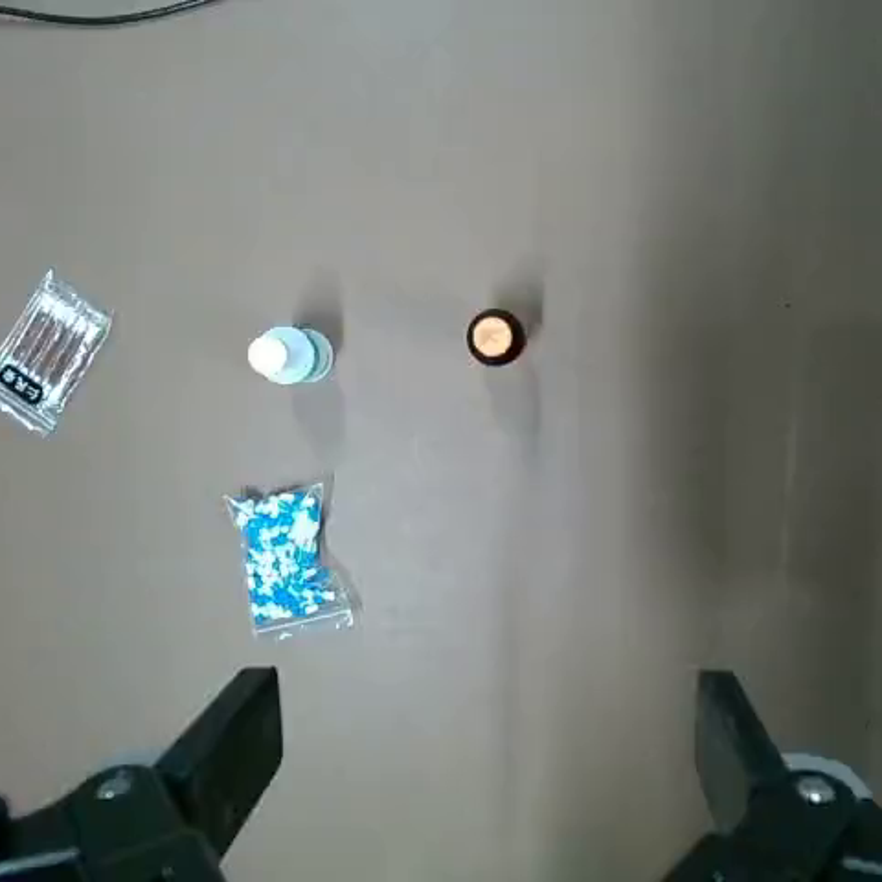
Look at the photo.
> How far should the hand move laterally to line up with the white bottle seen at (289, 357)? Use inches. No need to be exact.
7 inches to the left
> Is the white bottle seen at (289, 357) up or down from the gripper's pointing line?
up
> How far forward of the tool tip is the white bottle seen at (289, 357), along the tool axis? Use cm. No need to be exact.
40 centimeters
